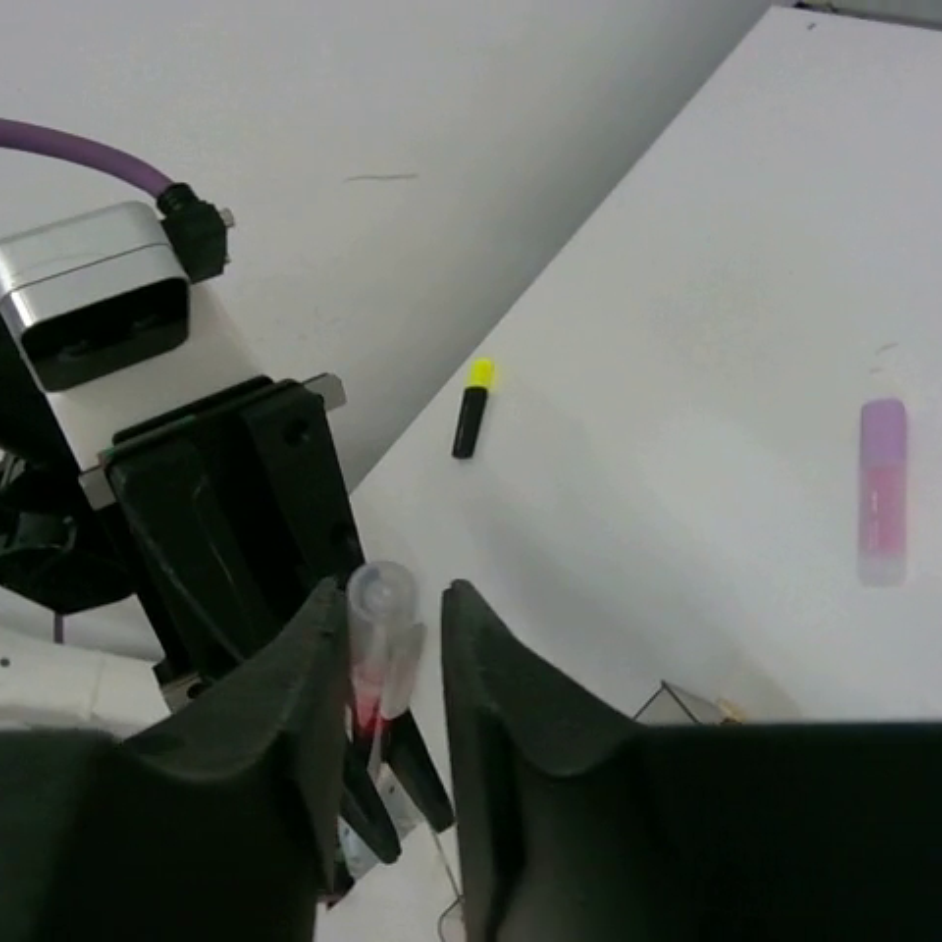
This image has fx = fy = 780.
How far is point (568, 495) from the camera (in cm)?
65.3
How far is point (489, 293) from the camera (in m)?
0.888
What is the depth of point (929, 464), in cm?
45.9
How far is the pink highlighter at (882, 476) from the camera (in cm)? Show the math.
True size ≈ 11.7 cm
Edges: (882, 399), (882, 585)
Apparent size = 585 - 399 = 186 px
Distance from the camera = focal length · true size / apparent size = 780 · 11.7 / 186 = 49.1 cm
